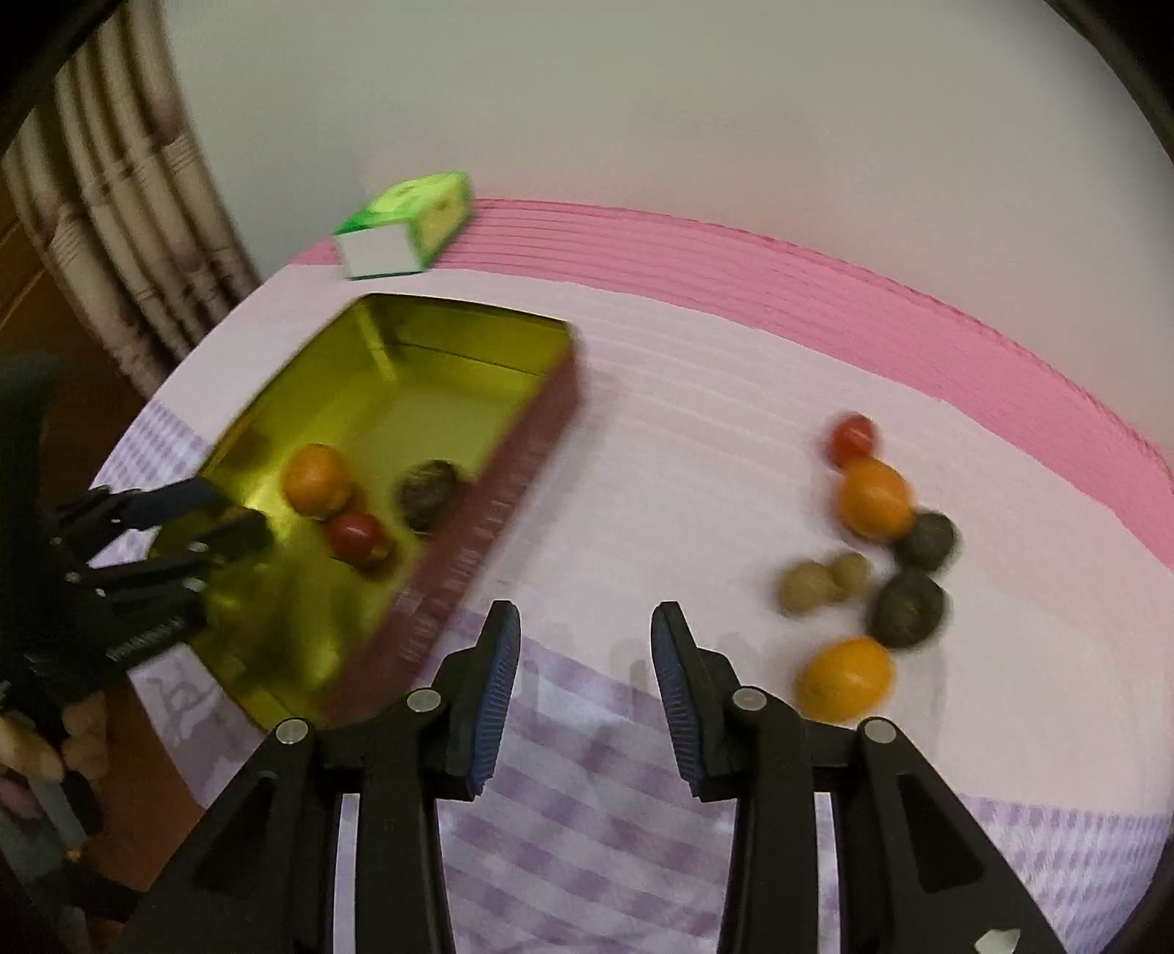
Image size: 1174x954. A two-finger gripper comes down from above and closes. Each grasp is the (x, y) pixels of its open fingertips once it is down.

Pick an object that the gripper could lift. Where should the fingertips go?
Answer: [[357, 590], [375, 511]]

